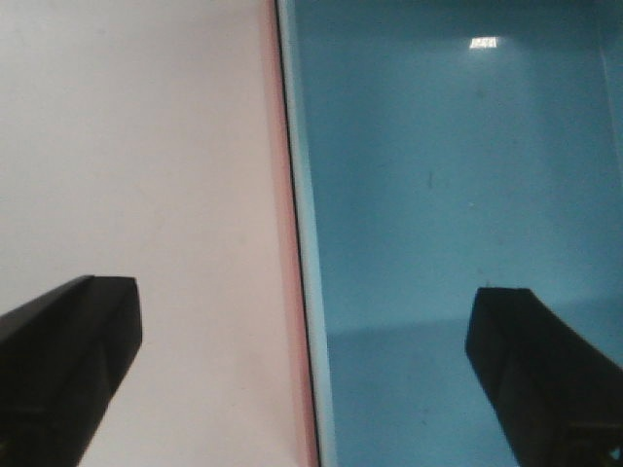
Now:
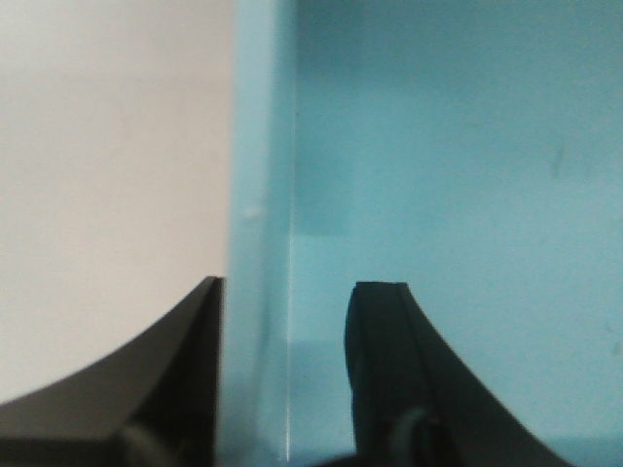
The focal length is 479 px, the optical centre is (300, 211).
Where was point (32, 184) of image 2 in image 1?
[125, 263]
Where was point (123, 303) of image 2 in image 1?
[205, 371]
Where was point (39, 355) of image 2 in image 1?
[128, 426]
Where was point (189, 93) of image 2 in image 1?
[260, 177]
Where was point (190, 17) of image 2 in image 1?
[258, 111]
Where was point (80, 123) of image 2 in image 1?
[167, 207]
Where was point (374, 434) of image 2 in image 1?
on the gripper
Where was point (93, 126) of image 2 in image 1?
[179, 210]
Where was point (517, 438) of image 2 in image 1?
on the gripper
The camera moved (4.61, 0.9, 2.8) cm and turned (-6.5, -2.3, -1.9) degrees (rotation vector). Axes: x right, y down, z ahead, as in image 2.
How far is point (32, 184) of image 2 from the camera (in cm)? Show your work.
Same point in image 1: (125, 263)
Lens distortion: small
Corrected for the turn = (125, 263) rotated by (6.5, 2.3, 1.9) degrees = (147, 203)
Shift in x = 147 - 32 = 115 px
Pixels from centre = 147 - 300 = -153 px
Depth = (focal length * move right - pixels from centre * move ahead) / shift = (479 * 4.61 - (-153) * 2.8) / 115 = (2208.19 - (-428.4)) / 115 = 2636.59 / 115 = 22.9 cm
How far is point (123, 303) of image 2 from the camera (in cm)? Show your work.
Same point in image 1: (205, 371)
Lens distortion: small
Corrected for the turn = (205, 371) rotated by (6.5, 2.3, 1.9) degrees = (223, 309)
Shift in x = 223 - 123 = 100 px
Pixels from centre = 223 - 300 = -77 px
Depth = (focal length * move right - pixels from centre * move ahead) / shift = (479 * 4.61 - (-77) * 2.8) / 100 = (2208.19 - (-215.6)) / 100 = 2423.79 / 100 = 24.2 cm
